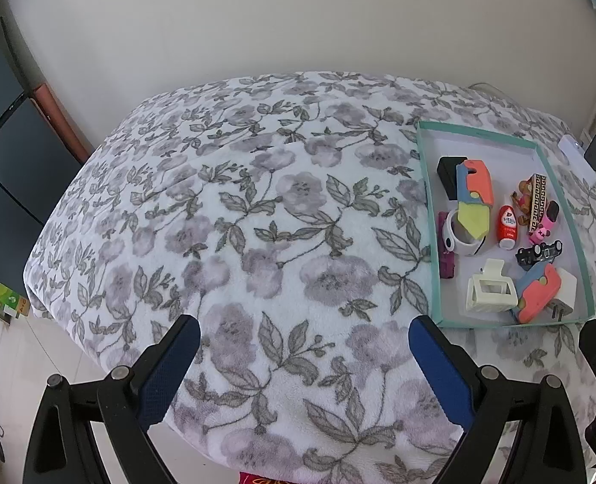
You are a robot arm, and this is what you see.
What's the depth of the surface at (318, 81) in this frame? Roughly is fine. Close to 0.49 meters.
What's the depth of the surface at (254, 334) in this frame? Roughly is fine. Close to 0.25 meters.
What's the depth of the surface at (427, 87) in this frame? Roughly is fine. Close to 0.43 meters.
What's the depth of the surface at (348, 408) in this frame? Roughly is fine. Close to 0.20 meters.
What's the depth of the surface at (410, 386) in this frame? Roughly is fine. Close to 0.20 meters.
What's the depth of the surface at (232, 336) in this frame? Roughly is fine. Close to 0.25 meters.
